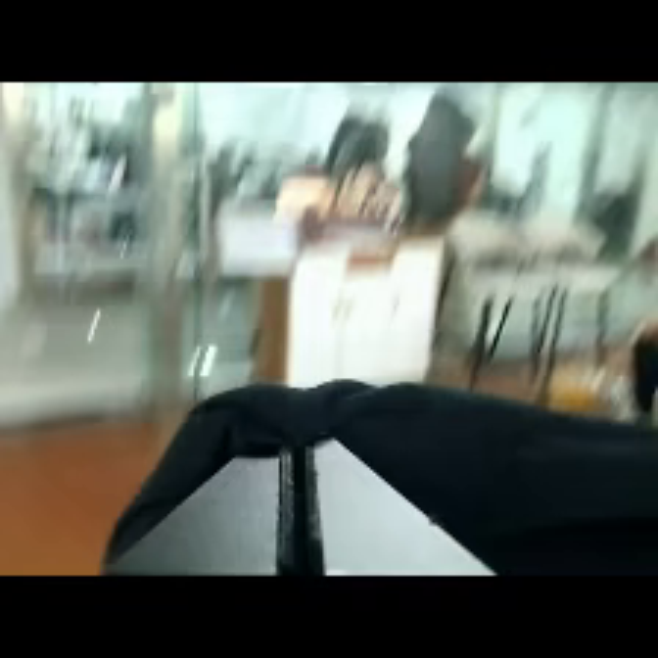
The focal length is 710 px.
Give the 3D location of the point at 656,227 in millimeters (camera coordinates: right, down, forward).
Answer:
(1231, -398, 2484)

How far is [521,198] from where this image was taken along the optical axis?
233.1 centimetres

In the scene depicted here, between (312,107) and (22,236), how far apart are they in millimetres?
923

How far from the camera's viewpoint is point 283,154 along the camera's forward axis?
2.081 m

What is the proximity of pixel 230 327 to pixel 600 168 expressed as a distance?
1.370m

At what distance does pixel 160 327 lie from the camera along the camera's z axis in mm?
2186

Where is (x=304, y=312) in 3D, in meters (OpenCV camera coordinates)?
(-0.007, -0.076, 1.933)

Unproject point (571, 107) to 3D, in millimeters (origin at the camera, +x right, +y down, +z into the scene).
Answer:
(878, -775, 2341)

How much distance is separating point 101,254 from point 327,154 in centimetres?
73.7

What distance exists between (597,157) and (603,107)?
16.4 centimetres

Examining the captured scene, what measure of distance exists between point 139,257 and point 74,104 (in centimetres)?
46.0

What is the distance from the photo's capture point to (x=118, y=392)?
2.216m

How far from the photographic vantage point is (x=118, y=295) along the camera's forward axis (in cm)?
214.1

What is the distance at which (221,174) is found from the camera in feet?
6.727

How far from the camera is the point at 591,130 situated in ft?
7.799

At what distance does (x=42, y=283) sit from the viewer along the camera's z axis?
6.776 feet

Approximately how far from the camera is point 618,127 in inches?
94.42

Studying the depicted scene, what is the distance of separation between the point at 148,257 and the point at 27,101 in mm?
532
